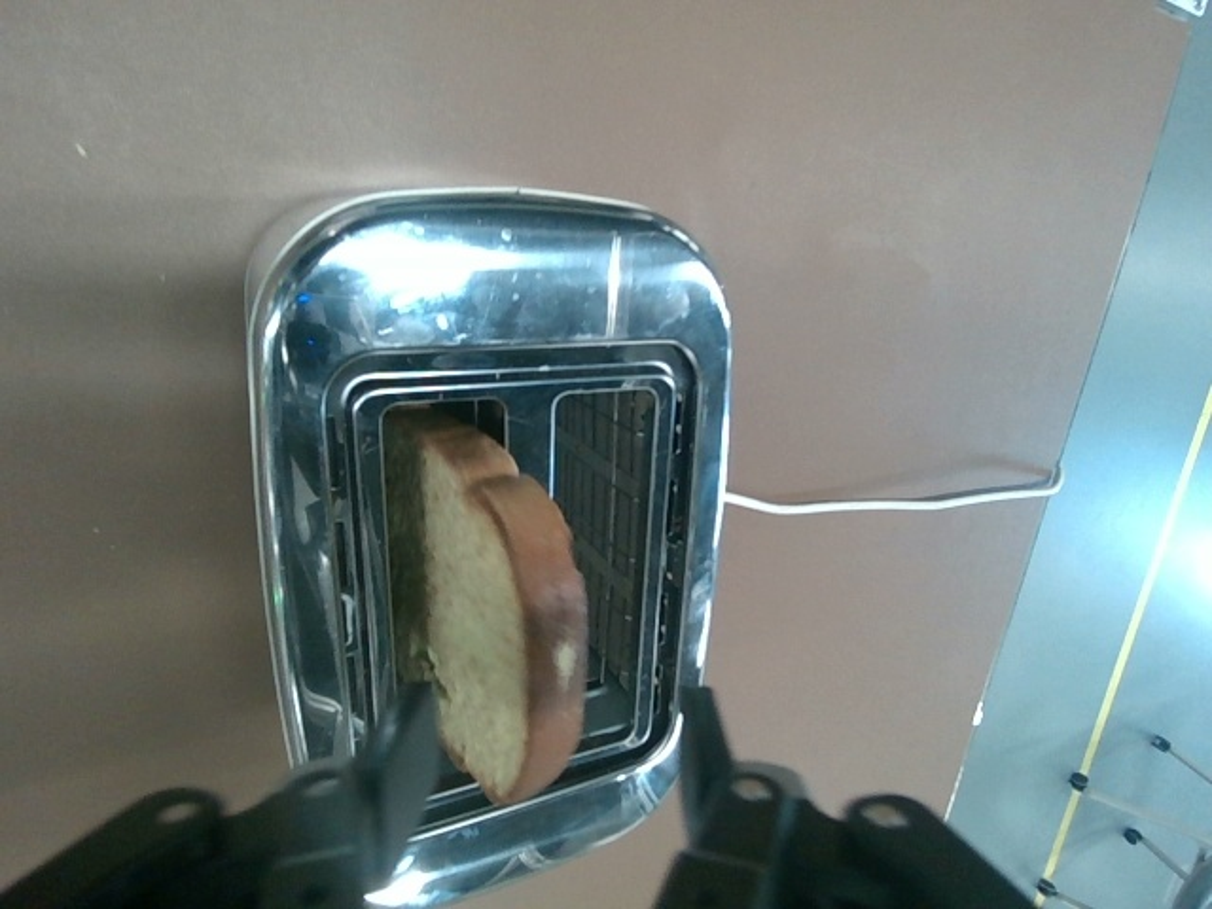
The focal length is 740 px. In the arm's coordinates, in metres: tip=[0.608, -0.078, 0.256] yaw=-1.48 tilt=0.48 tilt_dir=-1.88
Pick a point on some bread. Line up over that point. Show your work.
Bread: at (485, 578)
Spot straight below the gripper: (507, 643)
Offset right in the picture ~ -0.003 m
Offset up in the picture ~ 0.015 m
Picture right, in the arm's axes = (cos(yaw), sin(yaw)) = (cos(-1.48), sin(-1.48)) = (0.091, -0.996)
Picture up, in the arm's axes = (-sin(yaw), cos(yaw)) = (0.996, 0.091)
Move = offset right * picture right + offset up * picture up = -0.003 * (0.091, -0.996) + 0.015 * (0.996, 0.091) = (0.015, 0.004) m
Target = tip + move = (0.608, -0.078) + (0.015, 0.004) = (0.623, -0.074) m
Distance to move = sqrt(0.015**2 + 0.004**2) = 0.016 m
Already lined up (within 0.02 m)? 0.016 < 0.02, so yes
